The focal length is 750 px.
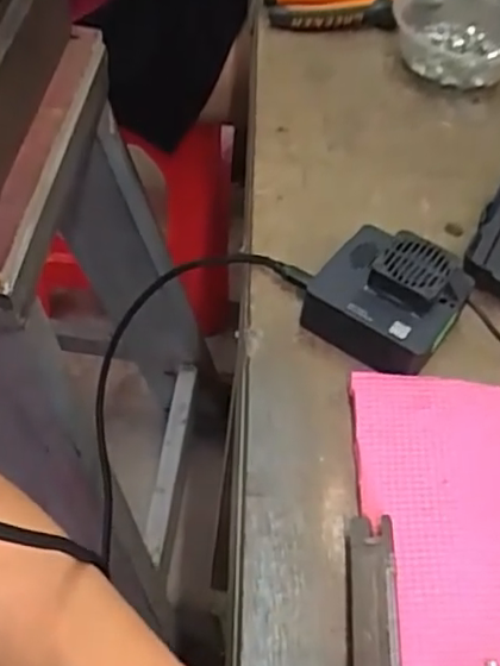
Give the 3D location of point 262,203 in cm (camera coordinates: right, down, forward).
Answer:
(0.8, -8.5, 50.0)

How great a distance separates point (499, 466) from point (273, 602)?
14.0 centimetres

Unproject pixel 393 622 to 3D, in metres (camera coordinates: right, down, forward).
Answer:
(0.064, 0.129, 0.326)

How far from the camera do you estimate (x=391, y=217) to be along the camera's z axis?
1.698 feet

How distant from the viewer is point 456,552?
360 mm

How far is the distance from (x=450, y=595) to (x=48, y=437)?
389 millimetres

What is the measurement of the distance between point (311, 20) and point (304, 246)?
0.237 m

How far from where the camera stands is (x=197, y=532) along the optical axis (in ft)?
3.091

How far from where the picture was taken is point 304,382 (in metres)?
0.430

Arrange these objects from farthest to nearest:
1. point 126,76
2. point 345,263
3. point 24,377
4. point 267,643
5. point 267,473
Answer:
1. point 126,76
2. point 24,377
3. point 345,263
4. point 267,473
5. point 267,643

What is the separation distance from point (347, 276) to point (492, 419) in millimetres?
114

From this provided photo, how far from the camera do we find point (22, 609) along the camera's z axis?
29.0 cm

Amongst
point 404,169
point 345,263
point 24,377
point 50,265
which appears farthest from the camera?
point 50,265

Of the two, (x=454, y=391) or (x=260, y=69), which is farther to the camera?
(x=260, y=69)

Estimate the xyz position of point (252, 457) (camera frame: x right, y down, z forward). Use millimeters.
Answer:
(2, 66, 394)

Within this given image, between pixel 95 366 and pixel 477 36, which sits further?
pixel 95 366

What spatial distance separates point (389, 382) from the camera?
41.5 cm

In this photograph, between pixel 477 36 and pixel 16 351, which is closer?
pixel 16 351

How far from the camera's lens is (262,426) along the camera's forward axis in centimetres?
41.1

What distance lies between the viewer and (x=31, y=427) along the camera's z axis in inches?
24.49

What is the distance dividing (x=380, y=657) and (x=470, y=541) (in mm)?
81

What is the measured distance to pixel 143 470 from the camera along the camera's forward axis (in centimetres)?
114.2
